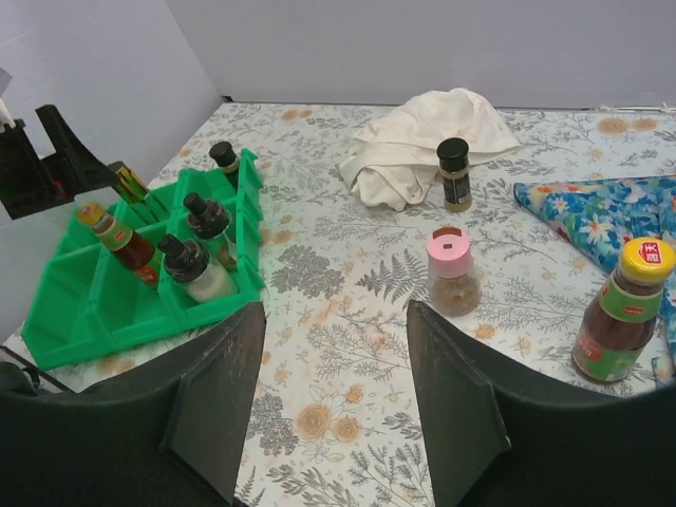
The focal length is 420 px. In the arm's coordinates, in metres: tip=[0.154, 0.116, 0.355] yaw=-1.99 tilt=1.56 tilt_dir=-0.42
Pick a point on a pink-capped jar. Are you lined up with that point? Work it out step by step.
Pink-capped jar: at (454, 279)
Going straight down, the gripper lands at: (442, 489)
Gap right in the picture: about 0.051 m
Gap up in the picture: about 0.193 m
Picture right, in the arm's axes = (cos(yaw), sin(yaw)) = (cos(-1.99), sin(-1.99)) = (-0.407, -0.913)
Picture up, in the arm's axes = (-sin(yaw), cos(yaw)) = (0.913, -0.407)
Move = gap right * picture right + gap up * picture up = 0.051 * (-0.407, -0.913) + 0.193 * (0.913, -0.407) = (0.155, -0.125) m
New position = tip + move = (0.154, 0.116) + (0.155, -0.125) = (0.309, -0.009) m
Length of the move = sqrt(0.155^2 + (-0.125)^2) = 0.199 m
Lined up (within 0.02 m)? 0.199 >= 0.02, so no
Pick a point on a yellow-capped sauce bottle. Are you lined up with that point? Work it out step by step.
Yellow-capped sauce bottle: at (618, 321)
Going straight down, the gripper lands at: (442, 489)
Gap right in the picture: about 0.169 m
Gap up in the picture: about 0.091 m
Picture right, in the arm's axes = (cos(yaw), sin(yaw)) = (cos(-1.99), sin(-1.99)) = (-0.407, -0.913)
Picture up, in the arm's axes = (-sin(yaw), cos(yaw)) = (0.913, -0.407)
Move = gap right * picture right + gap up * picture up = 0.169 * (-0.407, -0.913) + 0.091 * (0.913, -0.407) = (0.014, -0.191) m
New position = tip + move = (0.154, 0.116) + (0.014, -0.191) = (0.168, -0.075) m
Length of the move = sqrt(0.014^2 + (-0.191)^2) = 0.192 m
Lined up (within 0.02 m)? 0.192 >= 0.02, so no
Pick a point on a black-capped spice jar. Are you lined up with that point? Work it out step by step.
Black-capped spice jar: at (451, 152)
Going straight down, the gripper lands at: (442, 489)
Gap right in the picture: about 0.080 m
Gap up in the picture: about 0.365 m
Picture right, in the arm's axes = (cos(yaw), sin(yaw)) = (cos(-1.99), sin(-1.99)) = (-0.407, -0.913)
Picture up, in the arm's axes = (-sin(yaw), cos(yaw)) = (0.913, -0.407)
Move = gap right * picture right + gap up * picture up = 0.080 * (-0.407, -0.913) + 0.365 * (0.913, -0.407) = (0.301, -0.222) m
New position = tip + move = (0.154, 0.116) + (0.301, -0.222) = (0.455, -0.106) m
Length of the move = sqrt(0.301^2 + (-0.222)^2) = 0.374 m
Lined up (within 0.02 m)? 0.374 >= 0.02, so no
